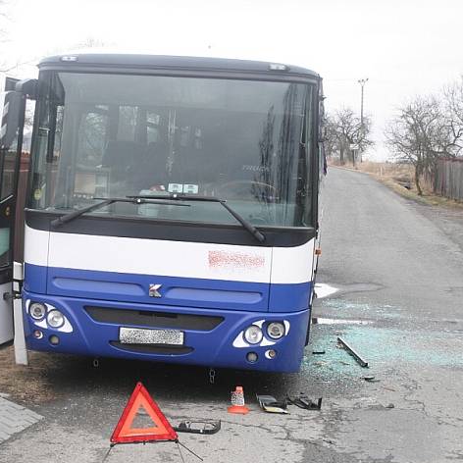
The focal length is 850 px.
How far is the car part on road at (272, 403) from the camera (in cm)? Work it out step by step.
Edge pixels: (258, 403), (287, 406)
Actual size ≈ 25.3 cm
Size in pixels = sqrt((287 - 258)^2 + (406 - 403)^2) = 29 px
Depth = focal length * actual size / size in pixels = 850 * 25.3 / 29 = 741.6 cm
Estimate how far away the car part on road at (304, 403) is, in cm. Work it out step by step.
Edge pixels: (286, 398), (322, 405)
Actual size ≈ 32.3 cm
Size in pixels = sqrt((322 - 286)^2 + (405 - 398)^2) = 37 px
Depth = focal length * actual size / size in pixels = 850 * 32.3 / 37 = 742.0 cm
